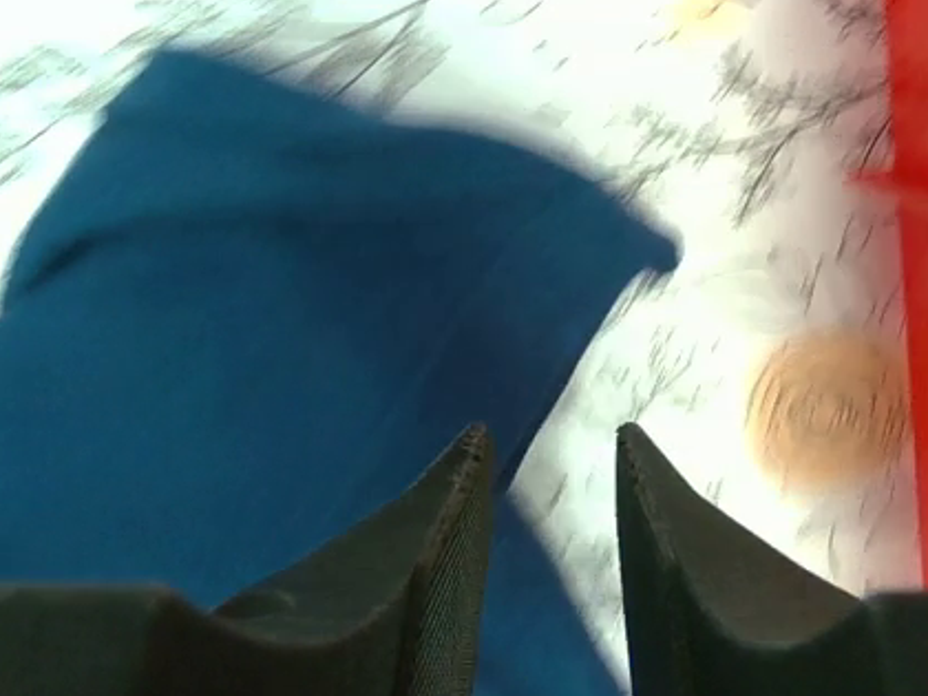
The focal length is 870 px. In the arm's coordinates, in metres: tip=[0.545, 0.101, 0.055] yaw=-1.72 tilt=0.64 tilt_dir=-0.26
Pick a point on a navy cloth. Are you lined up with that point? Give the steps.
Navy cloth: pixel (272, 290)
Spot straight below the gripper: (539, 383)
Gap right in the image: about -0.052 m
Gap up in the image: about 0.022 m
Image right, in the arm's axes = (cos(yaw), sin(yaw)) = (cos(-1.72), sin(-1.72)) = (-0.149, -0.989)
Image up, in the arm's axes = (-sin(yaw), cos(yaw)) = (0.989, -0.149)
Move = gap right * image right + gap up * image up = -0.052 * (-0.149, -0.989) + 0.022 * (0.989, -0.149) = (0.030, 0.048) m
Target = tip + move = (0.545, 0.101) + (0.030, 0.048) = (0.575, 0.149) m
Distance to move = sqrt(0.030^2 + 0.048^2) = 0.057 m
Lined up (within 0.02 m)? 0.057 >= 0.02, so no
